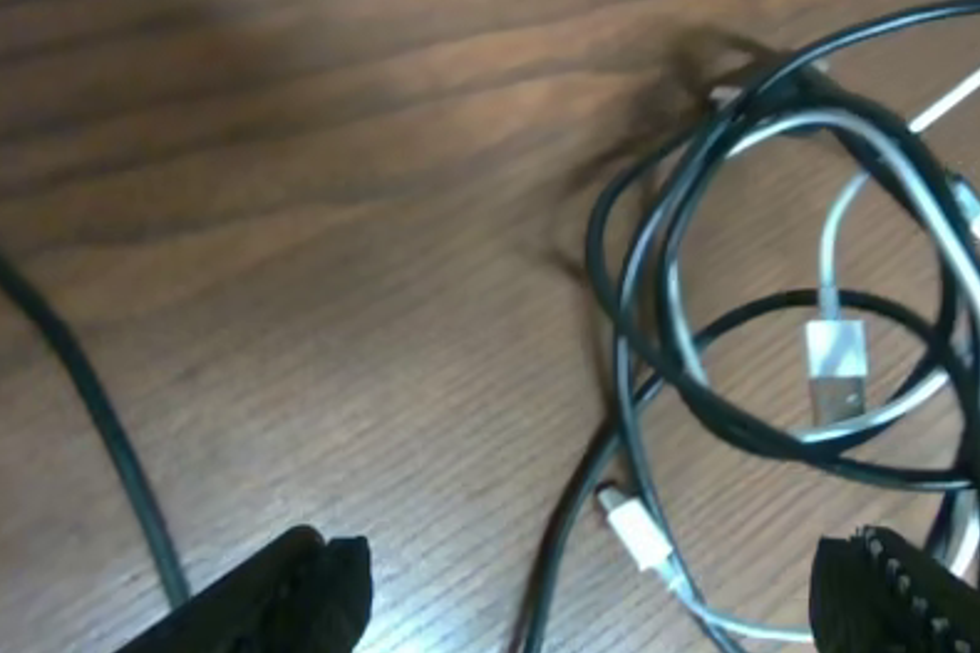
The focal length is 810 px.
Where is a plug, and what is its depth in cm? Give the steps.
Pixel: (832, 338)
Edges: (837, 321), (837, 420)
Size in pixels = 420 - 321 = 99 px
Real size ≈ 2.3 cm
Distance from the camera = focal length × real size / size in pixels = 810 × 2.3 / 99 = 18.8 cm
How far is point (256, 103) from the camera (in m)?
0.193
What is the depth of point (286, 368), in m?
0.190
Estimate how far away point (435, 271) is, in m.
0.208
